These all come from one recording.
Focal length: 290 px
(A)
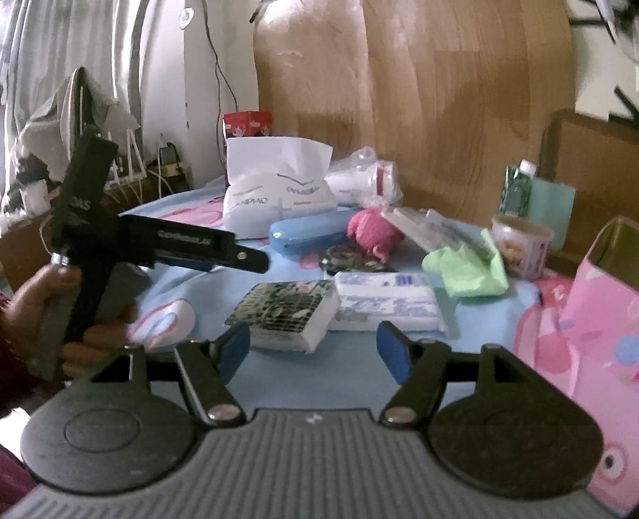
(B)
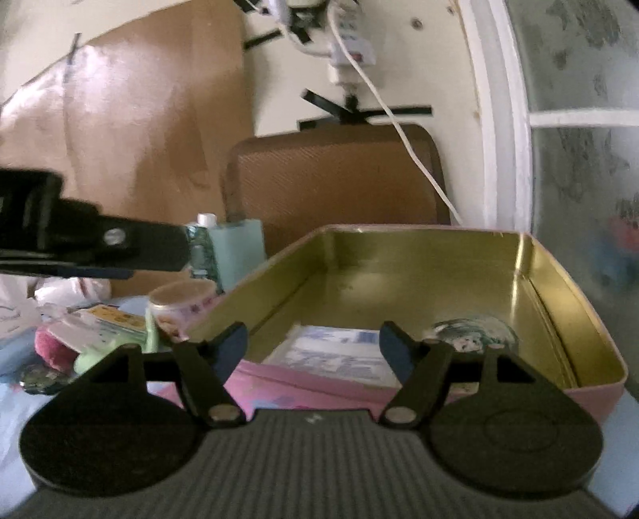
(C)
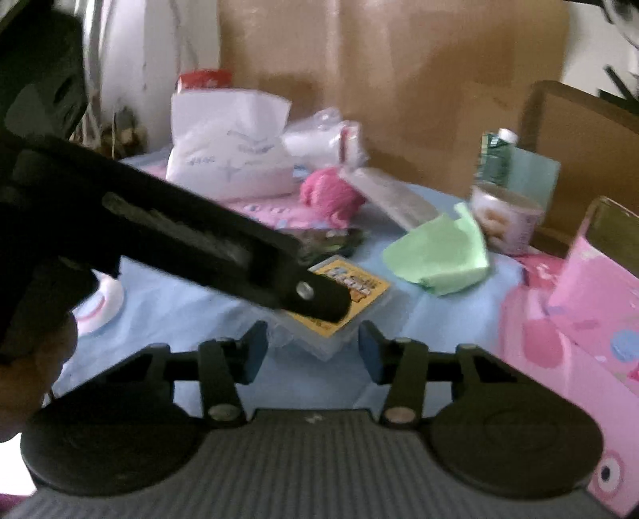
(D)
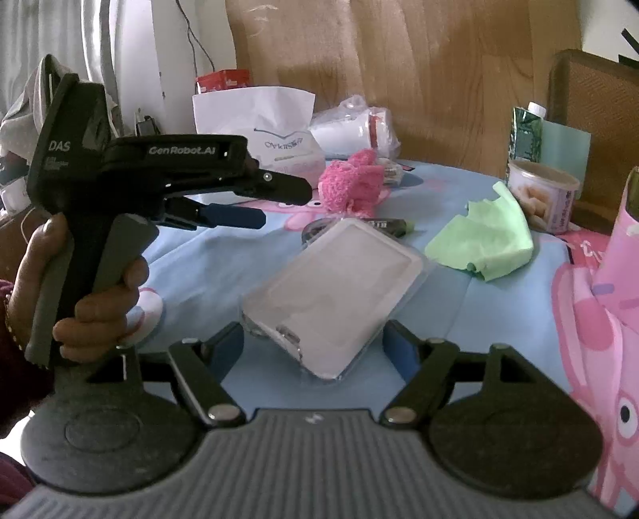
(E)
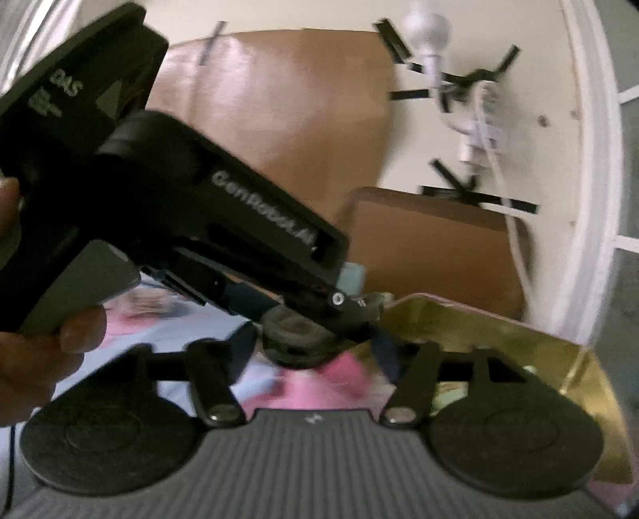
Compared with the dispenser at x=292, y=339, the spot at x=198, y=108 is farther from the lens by 41 centimetres.
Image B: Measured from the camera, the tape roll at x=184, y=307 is 30 centimetres away.
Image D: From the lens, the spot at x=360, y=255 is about 19 centimetres away.
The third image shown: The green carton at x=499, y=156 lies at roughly 35 centimetres from the camera.
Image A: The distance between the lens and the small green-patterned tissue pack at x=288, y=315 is 19 centimetres.
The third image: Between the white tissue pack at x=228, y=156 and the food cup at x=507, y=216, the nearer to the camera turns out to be the food cup.
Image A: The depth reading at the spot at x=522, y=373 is 6 centimetres.
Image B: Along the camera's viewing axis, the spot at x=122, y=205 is 49 centimetres out.
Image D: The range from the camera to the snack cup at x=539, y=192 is 22 centimetres.
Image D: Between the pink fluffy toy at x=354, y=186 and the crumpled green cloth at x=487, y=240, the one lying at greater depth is the pink fluffy toy.
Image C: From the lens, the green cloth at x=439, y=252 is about 22 centimetres away.
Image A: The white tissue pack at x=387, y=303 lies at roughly 23 centimetres from the camera.
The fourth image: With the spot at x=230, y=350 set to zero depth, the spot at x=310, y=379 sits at 3 centimetres.
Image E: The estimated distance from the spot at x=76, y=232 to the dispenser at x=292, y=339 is 11 centimetres.
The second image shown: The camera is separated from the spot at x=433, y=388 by 6 centimetres.
